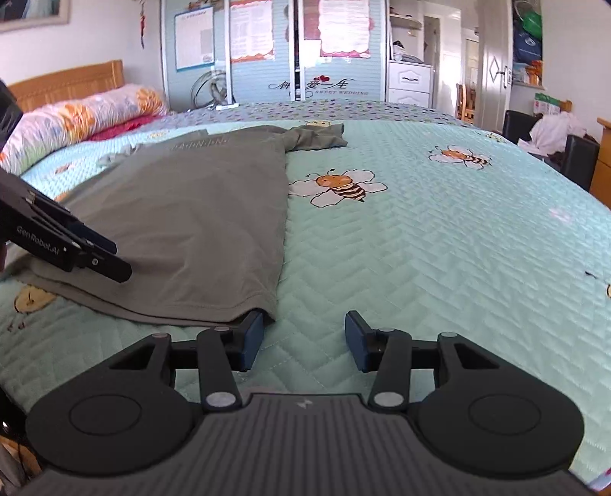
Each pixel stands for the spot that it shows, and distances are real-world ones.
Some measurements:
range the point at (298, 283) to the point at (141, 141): 0.907 meters
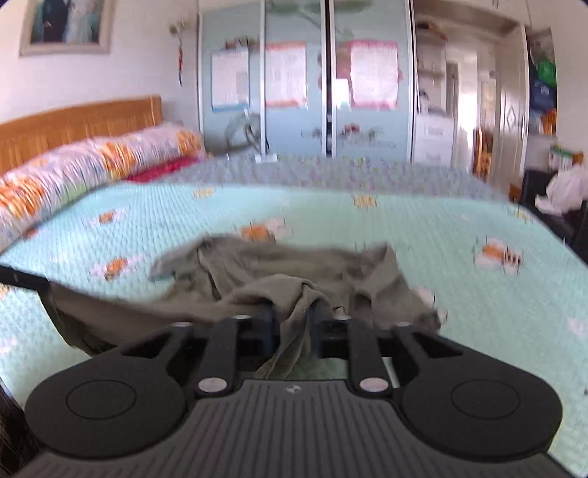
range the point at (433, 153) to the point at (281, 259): 2.222 meters
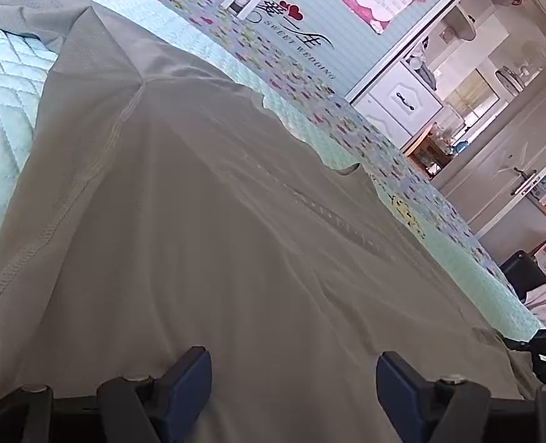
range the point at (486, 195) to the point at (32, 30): 2.958 meters
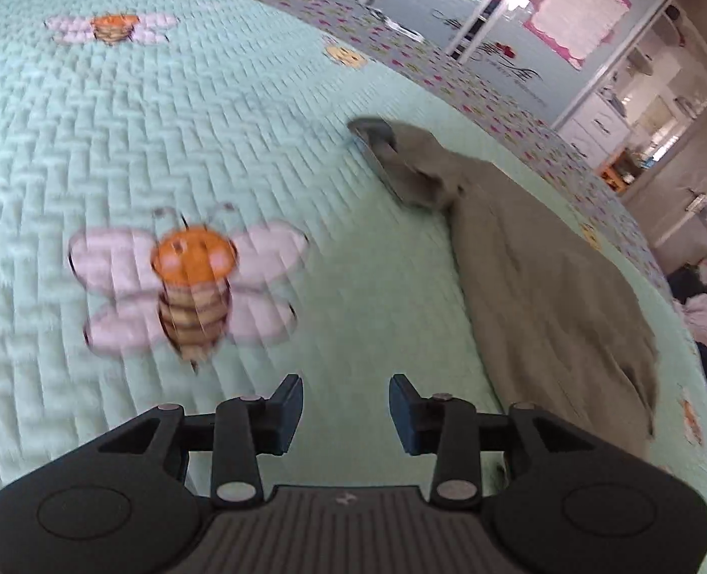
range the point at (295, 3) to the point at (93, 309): 0.874 meters
